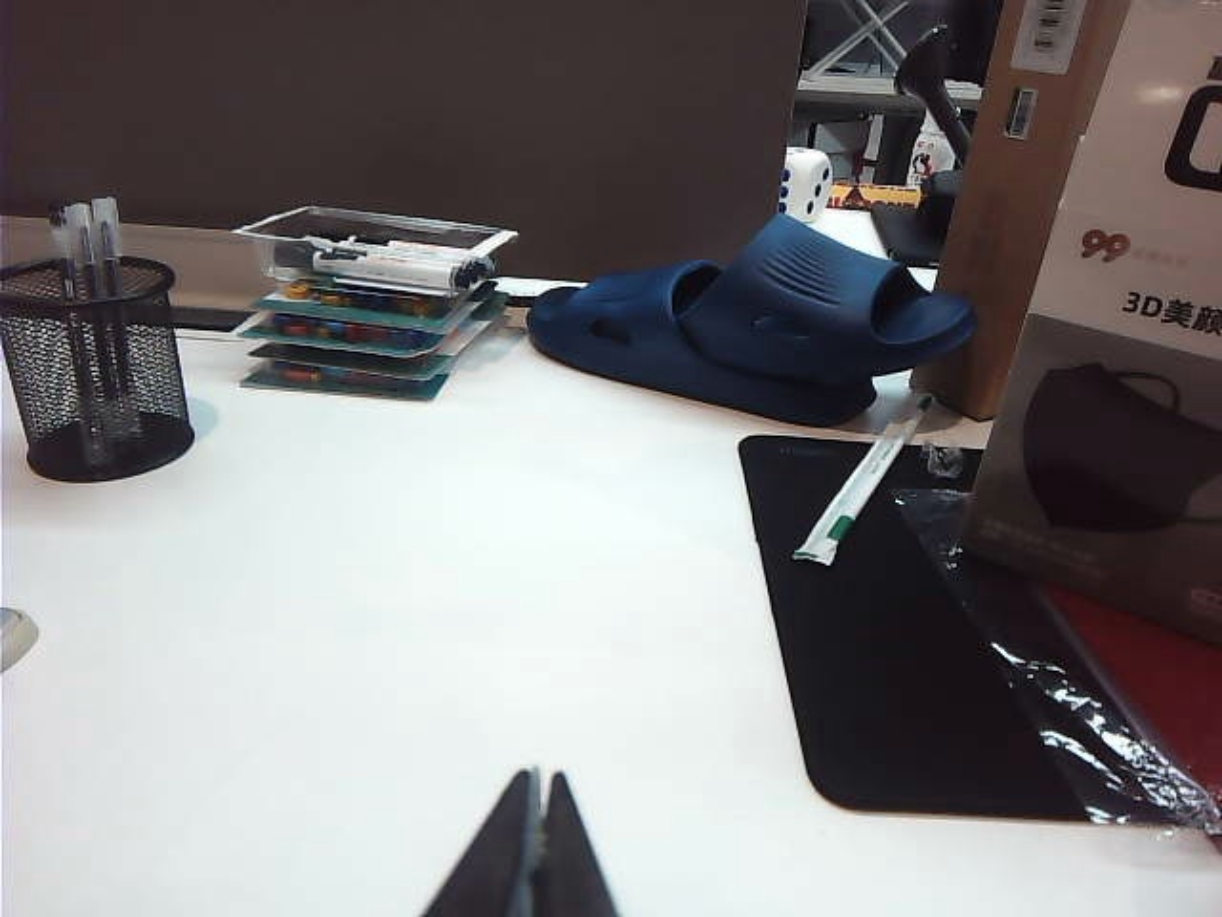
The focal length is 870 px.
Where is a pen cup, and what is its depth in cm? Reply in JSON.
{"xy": [92, 367], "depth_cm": 44.1}
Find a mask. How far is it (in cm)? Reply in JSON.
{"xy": [1125, 363], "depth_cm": 35.4}
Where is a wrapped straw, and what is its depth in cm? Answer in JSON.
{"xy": [862, 480], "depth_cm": 48.5}
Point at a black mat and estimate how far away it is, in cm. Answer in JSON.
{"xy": [869, 631], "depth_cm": 37.8}
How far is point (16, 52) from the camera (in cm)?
69.7
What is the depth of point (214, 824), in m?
0.277
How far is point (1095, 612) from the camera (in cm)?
39.3
